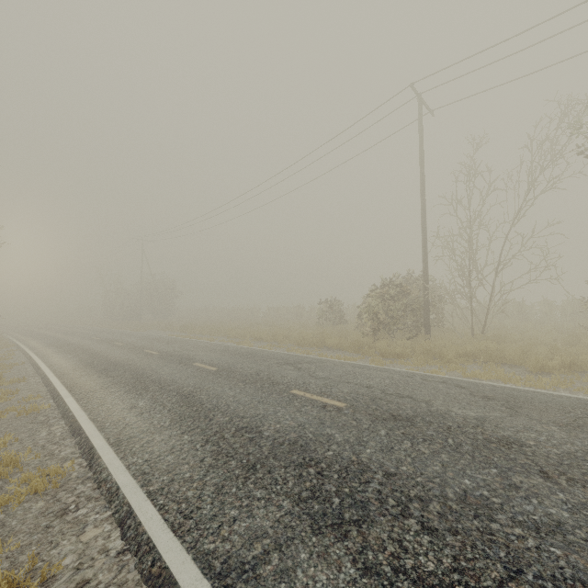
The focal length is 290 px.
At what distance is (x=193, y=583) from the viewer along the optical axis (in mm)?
2412

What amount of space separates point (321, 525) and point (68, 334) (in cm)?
2838

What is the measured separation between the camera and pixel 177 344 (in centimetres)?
1581

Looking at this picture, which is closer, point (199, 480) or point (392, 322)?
point (199, 480)

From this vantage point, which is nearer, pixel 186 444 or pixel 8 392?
pixel 186 444

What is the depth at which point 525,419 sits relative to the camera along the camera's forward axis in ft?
15.8

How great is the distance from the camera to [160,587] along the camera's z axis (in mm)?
2465

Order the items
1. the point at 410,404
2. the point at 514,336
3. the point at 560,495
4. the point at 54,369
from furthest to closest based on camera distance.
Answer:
the point at 514,336
the point at 54,369
the point at 410,404
the point at 560,495

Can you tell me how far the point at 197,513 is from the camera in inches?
125

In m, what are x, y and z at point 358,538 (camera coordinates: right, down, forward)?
(0.59, 2.24, 2.69)

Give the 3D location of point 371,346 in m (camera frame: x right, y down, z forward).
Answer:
(3.34, 2.27, 12.64)

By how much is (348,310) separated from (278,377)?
21.9 metres

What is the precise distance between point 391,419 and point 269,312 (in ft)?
90.1

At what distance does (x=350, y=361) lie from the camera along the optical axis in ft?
35.1

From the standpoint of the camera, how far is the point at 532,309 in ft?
66.2

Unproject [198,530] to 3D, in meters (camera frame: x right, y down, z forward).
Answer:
(-0.95, 2.37, 2.95)

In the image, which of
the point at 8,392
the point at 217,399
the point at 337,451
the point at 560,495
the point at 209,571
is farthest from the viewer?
the point at 8,392

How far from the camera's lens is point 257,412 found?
5.70 metres

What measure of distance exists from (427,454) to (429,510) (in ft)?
3.48

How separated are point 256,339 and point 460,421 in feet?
44.4

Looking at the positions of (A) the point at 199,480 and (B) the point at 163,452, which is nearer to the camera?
(A) the point at 199,480
